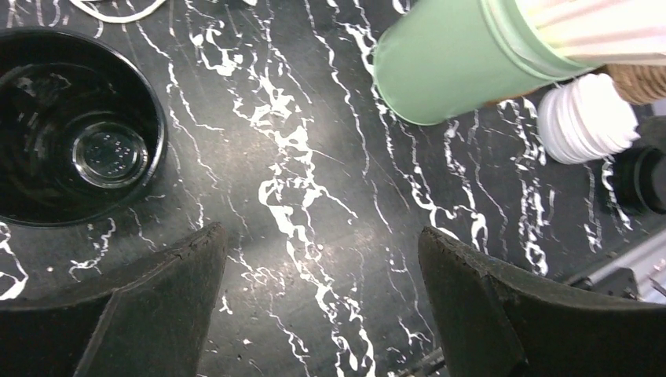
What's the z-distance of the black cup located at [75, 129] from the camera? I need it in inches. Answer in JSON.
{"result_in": 8.7}
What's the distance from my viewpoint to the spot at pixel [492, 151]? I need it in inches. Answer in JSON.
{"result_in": 14.4}
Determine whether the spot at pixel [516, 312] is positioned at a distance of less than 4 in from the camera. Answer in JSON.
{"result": true}
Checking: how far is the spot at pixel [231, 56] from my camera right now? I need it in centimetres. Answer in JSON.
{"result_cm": 28.1}
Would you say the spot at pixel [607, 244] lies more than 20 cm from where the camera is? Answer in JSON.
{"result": true}
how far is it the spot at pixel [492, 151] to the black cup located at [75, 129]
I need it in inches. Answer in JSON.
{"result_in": 14.7}
